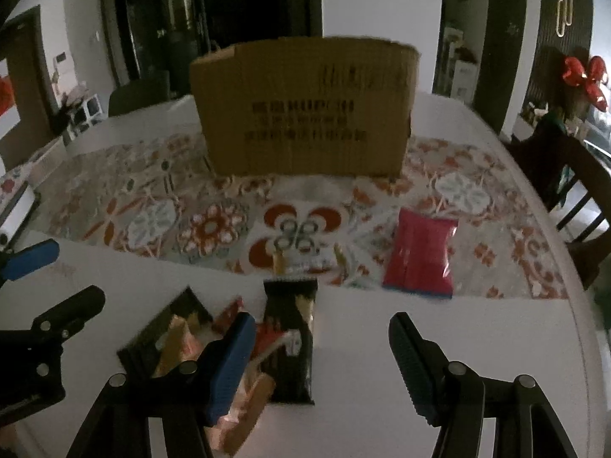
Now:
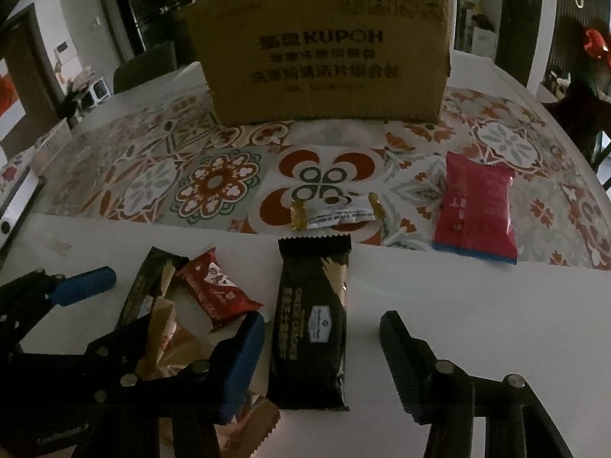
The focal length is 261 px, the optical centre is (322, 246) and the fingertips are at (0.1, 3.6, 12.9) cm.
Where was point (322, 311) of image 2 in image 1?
[295, 334]
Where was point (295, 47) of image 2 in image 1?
[281, 113]
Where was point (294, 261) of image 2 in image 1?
[275, 297]
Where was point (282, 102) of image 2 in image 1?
[267, 157]
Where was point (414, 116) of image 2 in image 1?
[379, 172]
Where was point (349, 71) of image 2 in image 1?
[324, 135]
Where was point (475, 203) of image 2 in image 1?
[418, 252]
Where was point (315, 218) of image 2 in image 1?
[291, 265]
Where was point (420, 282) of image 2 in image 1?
[370, 314]
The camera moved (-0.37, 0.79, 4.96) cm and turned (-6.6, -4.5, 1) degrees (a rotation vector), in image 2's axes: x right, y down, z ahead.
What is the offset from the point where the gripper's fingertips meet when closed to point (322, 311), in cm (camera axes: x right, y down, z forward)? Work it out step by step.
Same point in image 1: (295, 334)
Lens distortion: small
Without the rotation = (295, 334) rotated by (6.6, 4.5, -1) degrees = (317, 302)
Shift in y = 302 - 311 = -9 px, too small to triangulate
Depth by eye ≈ 12.0 cm
Right of the camera = (x - centre x) * depth / focal length = (322 - 322) * 12.0 / 261 = 0.0 cm
Down from the camera = (y - centre y) * depth / focal length = (311 - 246) * 12.0 / 261 = 3.0 cm
Offset = (right, down, depth) - fingertips = (0.0, 3.0, 12.0) - (0.1, 3.6, 12.9) = (-0.1, -0.6, -0.9) cm
Would closing now pinch that exact spot? yes
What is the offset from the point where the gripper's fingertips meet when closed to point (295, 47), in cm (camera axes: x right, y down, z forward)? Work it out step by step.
Same point in image 1: (281, 113)
Lens distortion: too large to triangulate
Depth by eye ≈ 17.1 cm
Right of the camera ≈ -2.2 cm
Down from the camera ≈ -16.6 cm
Offset = (right, down, depth) - fingertips = (-2.2, -16.6, 17.1) - (0.1, 3.6, 12.9) = (-2.3, -20.2, 4.2) cm
Would closing now pinch that exact spot? no
